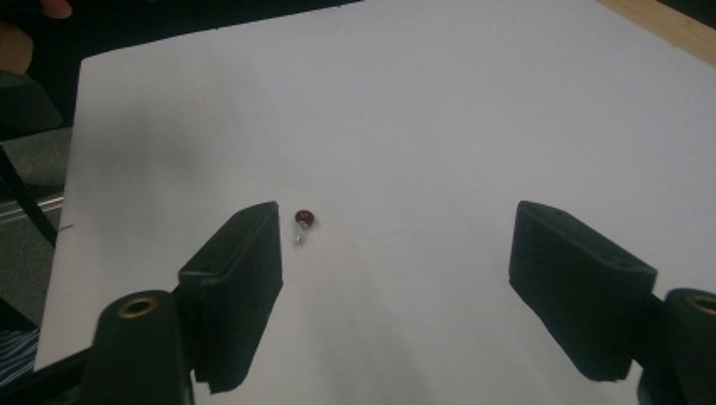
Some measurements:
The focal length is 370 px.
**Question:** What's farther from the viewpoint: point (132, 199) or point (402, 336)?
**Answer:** point (132, 199)

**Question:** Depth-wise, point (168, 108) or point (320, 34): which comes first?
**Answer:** point (168, 108)

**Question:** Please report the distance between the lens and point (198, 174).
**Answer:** 245 millimeters

